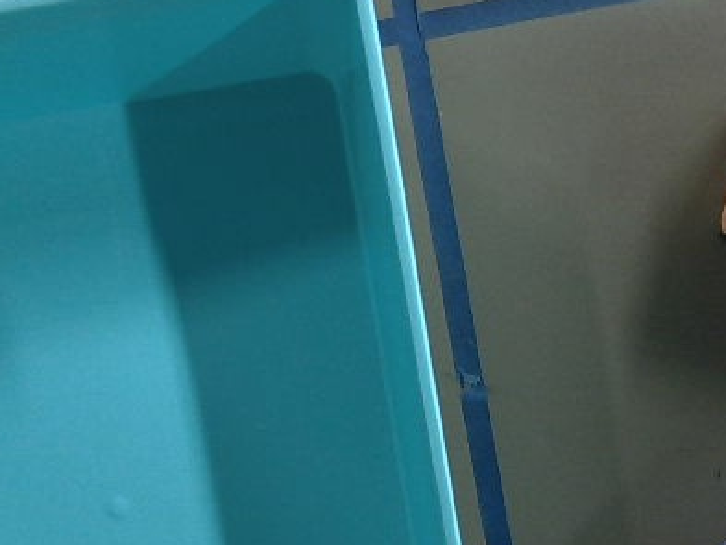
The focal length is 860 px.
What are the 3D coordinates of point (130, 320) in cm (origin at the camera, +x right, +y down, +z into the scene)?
(-8.8, 1.8, 32.5)

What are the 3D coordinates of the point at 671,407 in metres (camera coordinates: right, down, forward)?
(0.119, 0.052, 0.330)

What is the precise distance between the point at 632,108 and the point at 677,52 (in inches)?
1.02

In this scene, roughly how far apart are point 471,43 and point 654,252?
10.4cm

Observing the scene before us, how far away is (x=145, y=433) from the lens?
1.071 ft

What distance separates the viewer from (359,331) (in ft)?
1.072

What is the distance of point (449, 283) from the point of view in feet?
1.078

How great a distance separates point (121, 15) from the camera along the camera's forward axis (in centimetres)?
24.1

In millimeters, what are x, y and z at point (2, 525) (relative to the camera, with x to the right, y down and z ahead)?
(-140, 98, 326)

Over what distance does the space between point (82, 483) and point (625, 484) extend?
0.211m

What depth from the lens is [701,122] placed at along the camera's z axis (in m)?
0.328

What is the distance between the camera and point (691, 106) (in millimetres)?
328

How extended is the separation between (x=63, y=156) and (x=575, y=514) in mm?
239

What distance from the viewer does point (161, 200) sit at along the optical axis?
1.064ft

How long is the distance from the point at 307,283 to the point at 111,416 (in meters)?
0.091

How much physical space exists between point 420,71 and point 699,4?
0.106 meters

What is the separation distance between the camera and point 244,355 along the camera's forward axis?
32.6 centimetres

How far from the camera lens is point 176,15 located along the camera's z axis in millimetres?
248
